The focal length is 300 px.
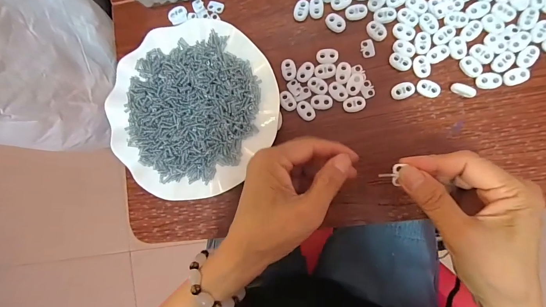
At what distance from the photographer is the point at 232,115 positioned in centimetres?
31.3

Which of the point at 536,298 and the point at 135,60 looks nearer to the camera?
the point at 536,298

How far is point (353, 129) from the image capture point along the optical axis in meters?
0.308

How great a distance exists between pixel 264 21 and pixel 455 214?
0.886 ft

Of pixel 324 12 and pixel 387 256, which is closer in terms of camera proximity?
pixel 324 12

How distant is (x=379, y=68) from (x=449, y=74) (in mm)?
69

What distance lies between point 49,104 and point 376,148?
0.555 metres

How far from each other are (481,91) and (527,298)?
0.624 ft

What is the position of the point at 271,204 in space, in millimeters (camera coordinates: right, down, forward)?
(-1, 38, 220)

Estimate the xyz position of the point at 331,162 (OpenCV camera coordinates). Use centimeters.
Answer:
(4.7, 0.7, 24.1)

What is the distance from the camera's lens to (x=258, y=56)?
0.306 m

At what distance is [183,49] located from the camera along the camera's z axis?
32.5cm

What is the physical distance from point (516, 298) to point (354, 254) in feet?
0.860

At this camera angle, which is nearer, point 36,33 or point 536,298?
point 536,298

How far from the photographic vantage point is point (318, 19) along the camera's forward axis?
12.64 inches

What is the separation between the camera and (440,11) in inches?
11.68

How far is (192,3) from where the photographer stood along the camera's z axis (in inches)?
13.37

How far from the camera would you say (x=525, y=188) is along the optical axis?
19.5 centimetres

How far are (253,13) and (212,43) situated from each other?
64mm

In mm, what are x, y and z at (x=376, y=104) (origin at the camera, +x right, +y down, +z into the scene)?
(107, -51, 308)

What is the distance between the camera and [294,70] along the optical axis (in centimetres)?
32.0

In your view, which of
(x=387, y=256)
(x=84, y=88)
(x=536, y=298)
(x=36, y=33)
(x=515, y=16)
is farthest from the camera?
(x=84, y=88)

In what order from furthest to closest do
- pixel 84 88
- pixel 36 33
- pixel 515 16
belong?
1. pixel 84 88
2. pixel 36 33
3. pixel 515 16
